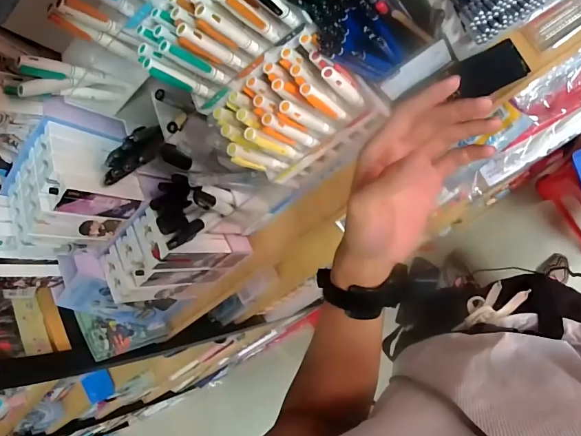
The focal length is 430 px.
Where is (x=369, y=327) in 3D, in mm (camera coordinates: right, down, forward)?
(71, 104, 388)

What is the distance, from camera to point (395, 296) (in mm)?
386

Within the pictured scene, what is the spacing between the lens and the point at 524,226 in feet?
4.22

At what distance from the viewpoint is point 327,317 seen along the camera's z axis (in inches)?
15.76

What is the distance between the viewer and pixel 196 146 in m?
0.46

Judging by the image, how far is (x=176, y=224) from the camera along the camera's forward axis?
0.45 meters

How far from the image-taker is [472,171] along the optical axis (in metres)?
0.61

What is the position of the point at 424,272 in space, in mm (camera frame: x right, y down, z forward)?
(122, 51, 376)

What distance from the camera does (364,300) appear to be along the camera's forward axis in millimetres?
379

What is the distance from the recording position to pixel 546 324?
0.44 m

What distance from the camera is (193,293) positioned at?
1.921 feet

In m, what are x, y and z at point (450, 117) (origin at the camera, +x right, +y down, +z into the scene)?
(0.116, -0.074, 0.290)
